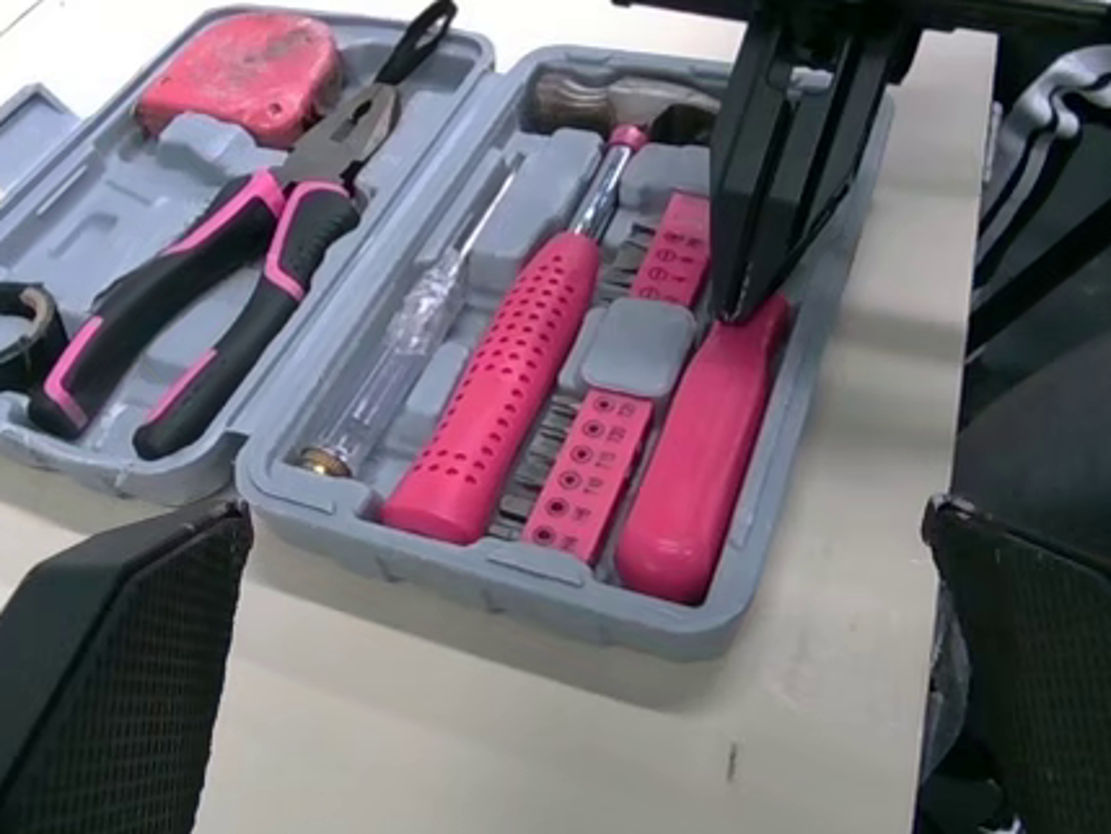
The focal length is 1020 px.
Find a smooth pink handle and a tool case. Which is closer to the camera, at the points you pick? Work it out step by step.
Smooth pink handle: pixel (710, 444), depth ≈ 22.5 cm
Tool case: pixel (104, 211), depth ≈ 32.8 cm
Comparison: 22.5 < 32.8
Answer: smooth pink handle
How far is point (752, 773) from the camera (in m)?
0.196
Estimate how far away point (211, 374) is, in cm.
25.6
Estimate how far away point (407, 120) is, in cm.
32.4
